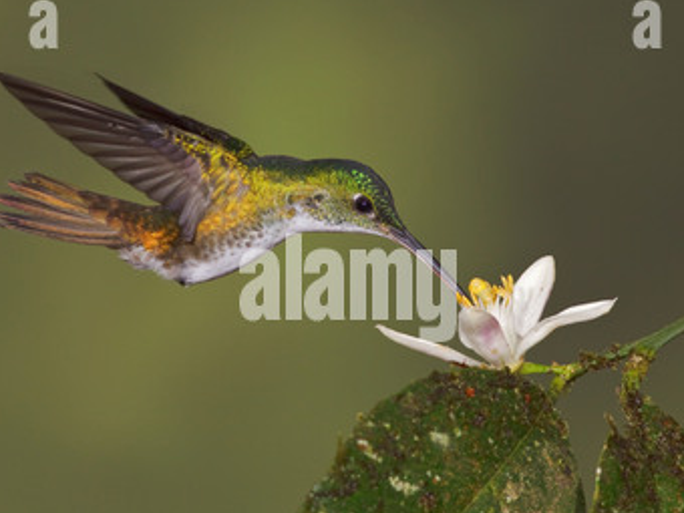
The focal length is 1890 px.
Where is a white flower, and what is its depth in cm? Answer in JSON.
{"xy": [505, 318], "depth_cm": 34.8}
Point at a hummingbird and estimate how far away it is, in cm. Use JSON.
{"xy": [192, 192], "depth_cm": 39.0}
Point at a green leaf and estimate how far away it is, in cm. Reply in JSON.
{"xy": [443, 495], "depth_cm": 28.9}
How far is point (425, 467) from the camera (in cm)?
28.9
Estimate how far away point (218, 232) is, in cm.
37.9
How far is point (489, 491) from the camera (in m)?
0.293
